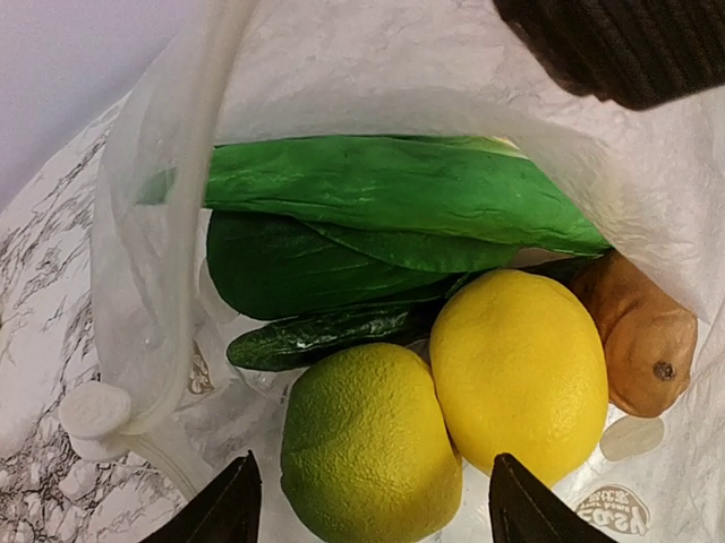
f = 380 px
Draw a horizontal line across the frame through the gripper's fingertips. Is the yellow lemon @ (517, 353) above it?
Yes.
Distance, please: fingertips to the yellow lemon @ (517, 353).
That's about 57 mm.
